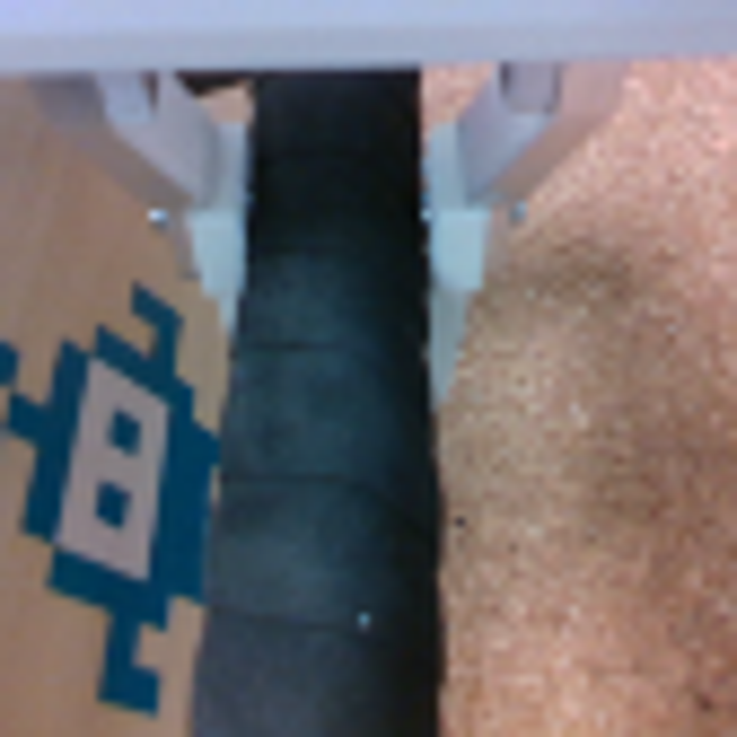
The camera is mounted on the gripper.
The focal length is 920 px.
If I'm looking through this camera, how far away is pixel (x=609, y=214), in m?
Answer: Around 0.288 metres.
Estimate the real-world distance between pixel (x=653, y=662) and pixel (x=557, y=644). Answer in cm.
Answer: It comes to 2.4 centimetres.
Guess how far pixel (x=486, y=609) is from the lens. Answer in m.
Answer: 0.250 metres from the camera.
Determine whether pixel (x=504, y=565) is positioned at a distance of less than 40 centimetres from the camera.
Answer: Yep.
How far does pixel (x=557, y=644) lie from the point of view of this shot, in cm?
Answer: Somewhere near 23.8 centimetres.
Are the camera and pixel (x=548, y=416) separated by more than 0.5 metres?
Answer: Nope.
